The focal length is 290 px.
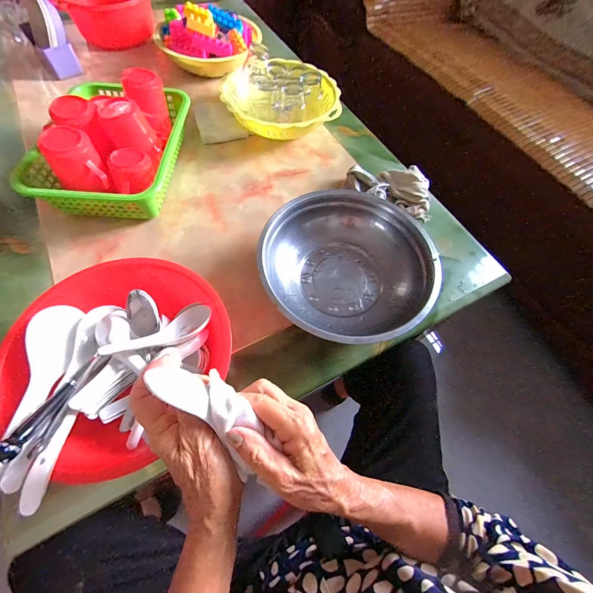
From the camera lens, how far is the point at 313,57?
1.226m

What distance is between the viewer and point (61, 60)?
67.3 centimetres

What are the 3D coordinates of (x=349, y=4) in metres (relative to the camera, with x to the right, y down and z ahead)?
(0.190, -1.043, 1.053)

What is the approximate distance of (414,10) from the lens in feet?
3.445

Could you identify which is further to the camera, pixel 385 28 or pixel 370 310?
pixel 385 28

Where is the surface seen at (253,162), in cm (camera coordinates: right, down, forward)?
(-8.9, -27.4, 60.4)

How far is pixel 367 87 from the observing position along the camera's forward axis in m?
1.123

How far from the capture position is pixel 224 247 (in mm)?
503

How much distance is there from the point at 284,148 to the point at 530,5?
1.003 meters

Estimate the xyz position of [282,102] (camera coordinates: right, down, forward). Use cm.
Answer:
(-2.9, -38.9, 59.2)

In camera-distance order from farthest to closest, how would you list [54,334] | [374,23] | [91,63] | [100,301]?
[374,23]
[91,63]
[100,301]
[54,334]

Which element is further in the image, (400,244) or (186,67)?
(186,67)

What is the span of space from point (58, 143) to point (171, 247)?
0.203 m

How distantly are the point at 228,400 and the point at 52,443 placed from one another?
198 mm

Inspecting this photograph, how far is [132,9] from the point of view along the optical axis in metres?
0.708

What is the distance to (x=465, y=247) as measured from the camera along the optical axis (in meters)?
0.532

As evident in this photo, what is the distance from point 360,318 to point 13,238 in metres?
0.575

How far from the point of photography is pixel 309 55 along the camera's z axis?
48.83 inches

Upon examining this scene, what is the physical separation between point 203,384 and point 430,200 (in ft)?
1.692

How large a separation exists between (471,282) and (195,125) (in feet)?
2.060

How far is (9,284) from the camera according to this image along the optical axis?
17.20 inches

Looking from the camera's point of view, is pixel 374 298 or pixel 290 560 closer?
pixel 290 560

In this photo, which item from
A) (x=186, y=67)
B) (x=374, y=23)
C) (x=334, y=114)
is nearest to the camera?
(x=334, y=114)
